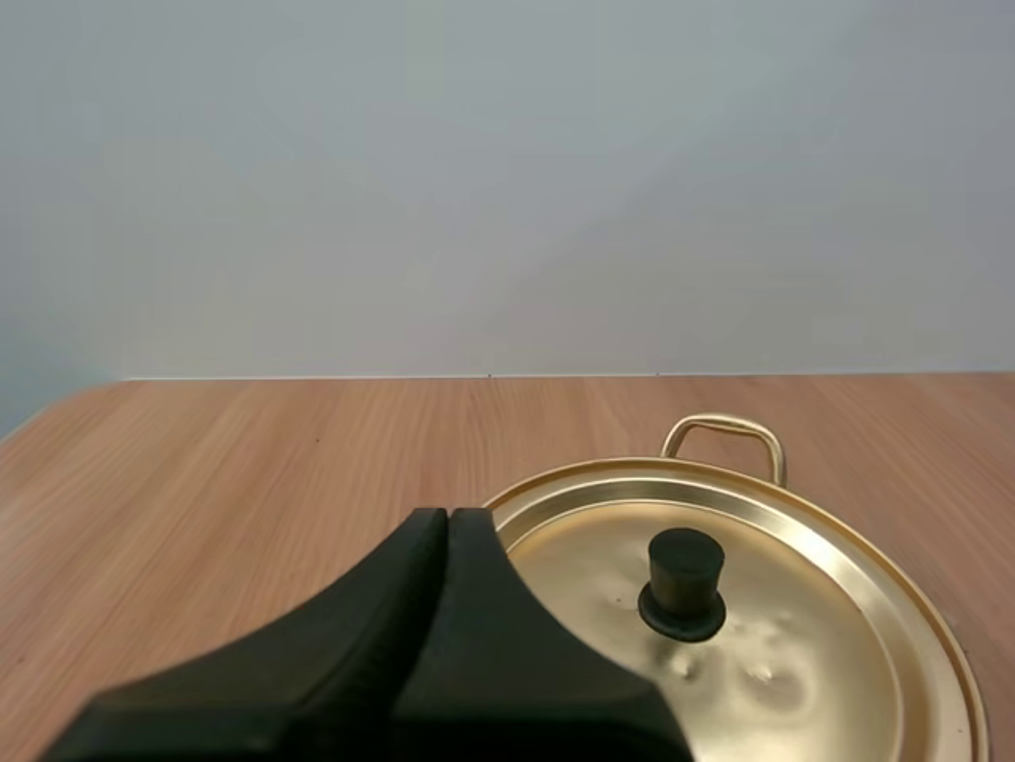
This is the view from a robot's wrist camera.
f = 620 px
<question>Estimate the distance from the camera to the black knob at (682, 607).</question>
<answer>Approx. 188 millimetres.</answer>
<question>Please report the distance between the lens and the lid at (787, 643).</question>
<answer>Approx. 193 millimetres.</answer>
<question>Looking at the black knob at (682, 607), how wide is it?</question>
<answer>Approx. 21 millimetres.</answer>
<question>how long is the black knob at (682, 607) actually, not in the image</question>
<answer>Approx. 34 millimetres.</answer>
